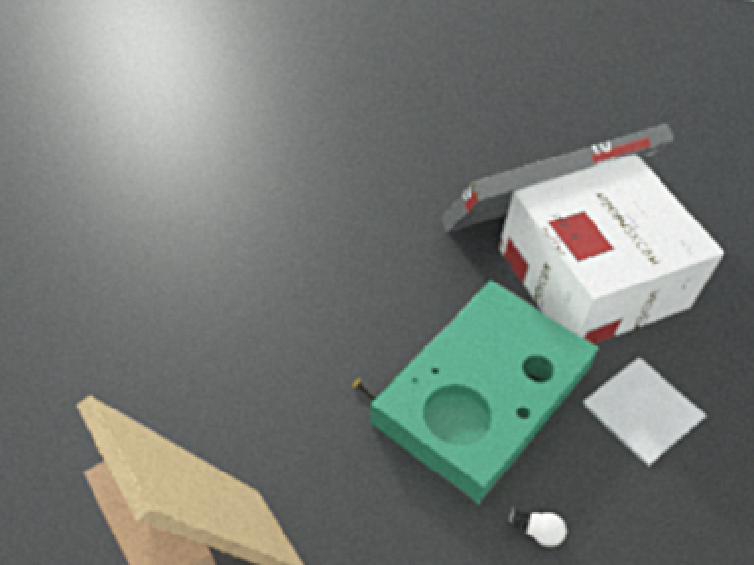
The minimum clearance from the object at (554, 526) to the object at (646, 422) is 3.1 inches.
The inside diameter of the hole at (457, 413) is 1.8 inches.
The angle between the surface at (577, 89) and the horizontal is 0 deg.
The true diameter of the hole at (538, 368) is 0.9 inches.
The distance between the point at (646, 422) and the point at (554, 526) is 4.4 inches.
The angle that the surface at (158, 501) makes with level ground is 70 deg.
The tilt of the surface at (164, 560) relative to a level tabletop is 0 deg.
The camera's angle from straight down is 39 deg.
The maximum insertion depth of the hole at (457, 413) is 0.5 inches.
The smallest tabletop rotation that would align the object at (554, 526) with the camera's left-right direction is 19 deg.
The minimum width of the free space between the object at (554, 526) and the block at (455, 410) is 0.7 inches.
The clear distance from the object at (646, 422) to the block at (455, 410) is 0.4 inches.
